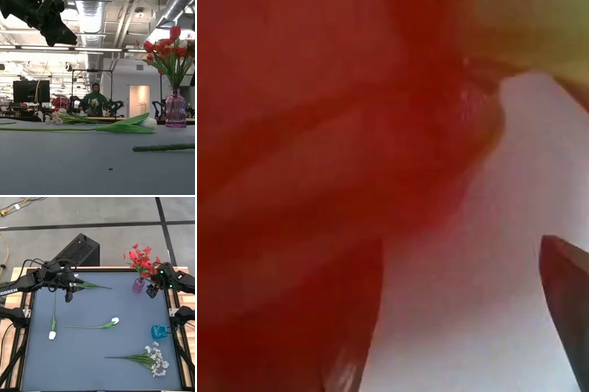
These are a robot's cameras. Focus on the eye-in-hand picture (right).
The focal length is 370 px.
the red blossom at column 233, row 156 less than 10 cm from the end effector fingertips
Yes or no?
No.
